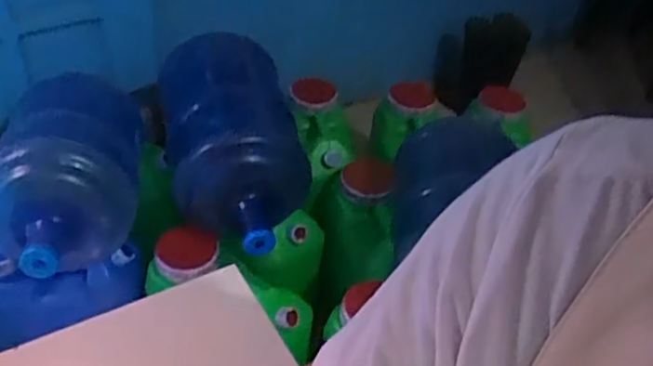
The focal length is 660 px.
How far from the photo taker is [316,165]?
170.4cm

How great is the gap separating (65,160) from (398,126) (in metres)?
1.064

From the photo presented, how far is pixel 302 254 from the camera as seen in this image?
145.2 cm

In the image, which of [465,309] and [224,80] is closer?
[465,309]

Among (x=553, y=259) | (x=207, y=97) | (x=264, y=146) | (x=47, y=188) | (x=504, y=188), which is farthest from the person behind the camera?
(x=207, y=97)

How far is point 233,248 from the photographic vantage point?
1304mm

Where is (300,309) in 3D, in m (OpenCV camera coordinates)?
(-0.050, 0.249, 1.296)

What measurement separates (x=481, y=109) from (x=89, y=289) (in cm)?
115.6

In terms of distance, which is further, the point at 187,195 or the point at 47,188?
the point at 187,195

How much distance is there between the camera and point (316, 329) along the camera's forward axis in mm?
1527

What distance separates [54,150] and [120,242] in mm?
252

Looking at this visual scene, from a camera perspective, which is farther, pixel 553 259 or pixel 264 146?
pixel 264 146

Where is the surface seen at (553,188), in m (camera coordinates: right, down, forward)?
(0.085, 0.002, 0.248)

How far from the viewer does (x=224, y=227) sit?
132.9 centimetres

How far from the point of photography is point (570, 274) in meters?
0.240

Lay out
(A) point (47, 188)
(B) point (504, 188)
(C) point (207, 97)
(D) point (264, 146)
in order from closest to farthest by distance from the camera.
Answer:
(B) point (504, 188) → (A) point (47, 188) → (D) point (264, 146) → (C) point (207, 97)

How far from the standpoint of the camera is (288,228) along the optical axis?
1430mm

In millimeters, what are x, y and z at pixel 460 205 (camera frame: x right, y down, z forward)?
(59, 10, 292)

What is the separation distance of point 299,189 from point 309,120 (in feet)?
1.939

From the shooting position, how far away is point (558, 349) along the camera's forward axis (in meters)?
0.243

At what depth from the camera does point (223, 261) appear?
4.296ft

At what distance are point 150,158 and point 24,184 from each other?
427mm

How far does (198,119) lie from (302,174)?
0.327 meters
